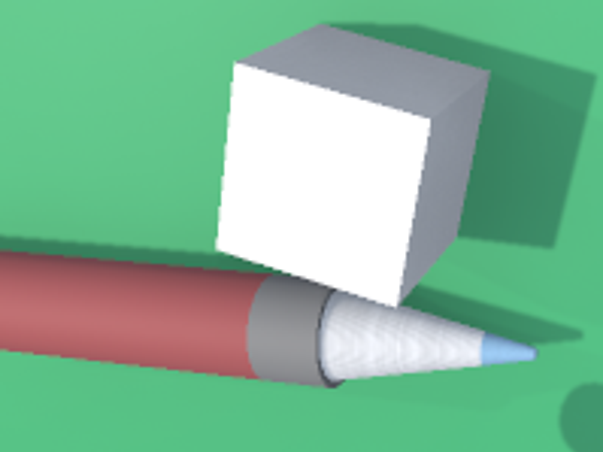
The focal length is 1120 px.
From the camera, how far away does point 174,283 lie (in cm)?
18.0

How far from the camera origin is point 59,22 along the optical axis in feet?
0.612

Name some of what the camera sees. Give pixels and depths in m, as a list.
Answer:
- block (349, 159): 0.143 m
- marker (183, 320): 0.177 m

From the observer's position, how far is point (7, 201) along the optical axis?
0.204 metres

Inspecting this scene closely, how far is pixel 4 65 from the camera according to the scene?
0.194 meters

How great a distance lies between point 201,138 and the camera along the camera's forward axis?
0.183m

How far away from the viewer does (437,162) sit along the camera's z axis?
0.478ft
